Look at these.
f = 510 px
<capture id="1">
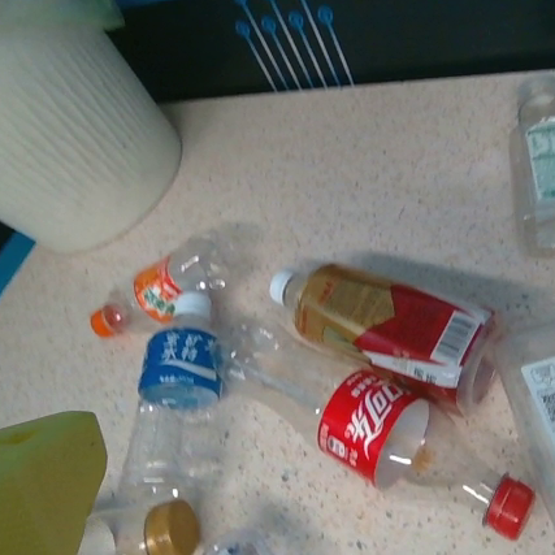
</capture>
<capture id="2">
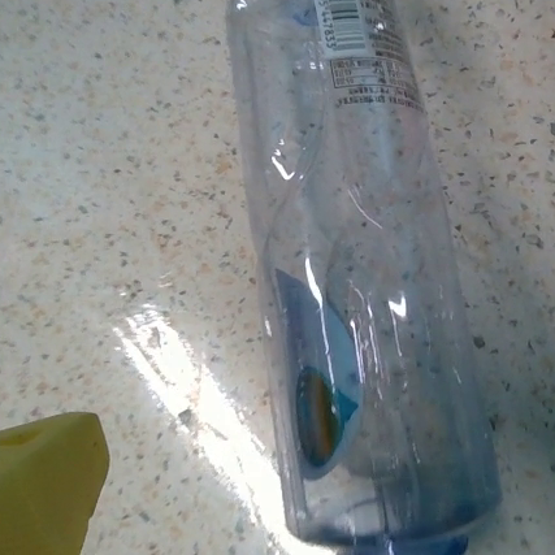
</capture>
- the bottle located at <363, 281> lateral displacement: right: 0.3 cm
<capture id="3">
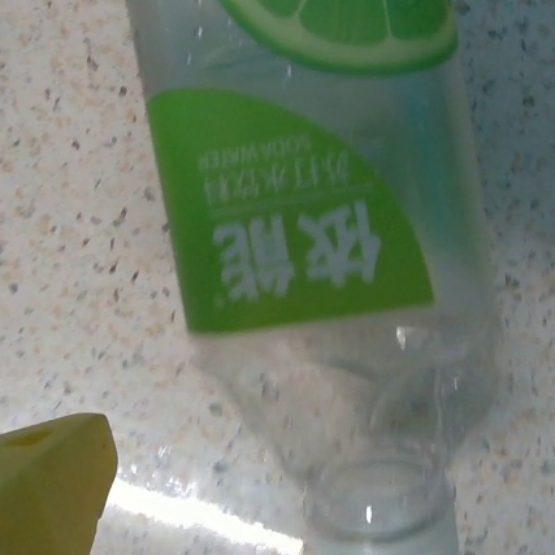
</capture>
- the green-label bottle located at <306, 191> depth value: 7.8 cm
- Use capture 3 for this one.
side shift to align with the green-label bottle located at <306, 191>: left: 0.8 cm
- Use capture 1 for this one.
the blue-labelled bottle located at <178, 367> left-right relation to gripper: left
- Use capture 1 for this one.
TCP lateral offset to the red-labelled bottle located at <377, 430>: right: 1.6 cm
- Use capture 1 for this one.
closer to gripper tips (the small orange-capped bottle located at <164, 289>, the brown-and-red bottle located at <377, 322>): the brown-and-red bottle
